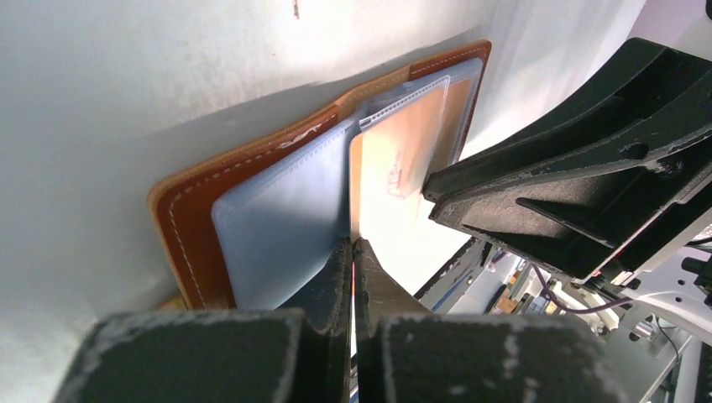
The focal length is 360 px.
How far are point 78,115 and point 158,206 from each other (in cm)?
2.5

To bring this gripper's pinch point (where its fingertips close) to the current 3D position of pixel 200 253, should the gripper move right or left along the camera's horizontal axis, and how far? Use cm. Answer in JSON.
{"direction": "left", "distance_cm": 4.0}

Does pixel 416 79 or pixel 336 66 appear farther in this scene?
pixel 416 79

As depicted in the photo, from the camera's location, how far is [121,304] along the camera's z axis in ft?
0.300

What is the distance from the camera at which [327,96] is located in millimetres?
112

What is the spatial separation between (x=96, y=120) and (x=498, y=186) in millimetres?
139

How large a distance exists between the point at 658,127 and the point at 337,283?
140mm

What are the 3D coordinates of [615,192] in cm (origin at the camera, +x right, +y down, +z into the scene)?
(11.6, -0.5, 16.1)

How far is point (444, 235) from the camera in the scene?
289 mm

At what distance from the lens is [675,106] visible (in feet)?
0.458

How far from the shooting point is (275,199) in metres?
0.102

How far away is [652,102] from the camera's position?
0.534 ft

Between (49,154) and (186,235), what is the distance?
0.108 feet

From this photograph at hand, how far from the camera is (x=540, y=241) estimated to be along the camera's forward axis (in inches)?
6.90

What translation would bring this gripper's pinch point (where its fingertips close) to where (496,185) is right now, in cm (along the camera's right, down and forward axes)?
(6.1, -2.5, 0.4)

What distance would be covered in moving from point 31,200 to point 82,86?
0.023 meters

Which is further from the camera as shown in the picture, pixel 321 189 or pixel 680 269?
pixel 680 269

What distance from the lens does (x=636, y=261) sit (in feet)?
0.551

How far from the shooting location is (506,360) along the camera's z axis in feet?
0.100

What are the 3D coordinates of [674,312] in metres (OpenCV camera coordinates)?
(0.333, 0.115, 0.375)

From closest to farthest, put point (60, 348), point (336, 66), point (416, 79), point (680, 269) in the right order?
point (60, 348) → point (336, 66) → point (416, 79) → point (680, 269)

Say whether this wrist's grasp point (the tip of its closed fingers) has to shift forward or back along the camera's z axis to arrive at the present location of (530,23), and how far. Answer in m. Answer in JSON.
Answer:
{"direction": "forward", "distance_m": 0.063}

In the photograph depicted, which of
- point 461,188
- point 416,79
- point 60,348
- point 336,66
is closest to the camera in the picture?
point 60,348

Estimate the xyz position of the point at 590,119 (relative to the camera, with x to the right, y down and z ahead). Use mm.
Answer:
(108, -39, 166)

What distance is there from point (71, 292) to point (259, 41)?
2.82 inches

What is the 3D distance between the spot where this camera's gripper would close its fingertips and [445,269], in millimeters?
229

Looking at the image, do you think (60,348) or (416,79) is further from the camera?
(416,79)
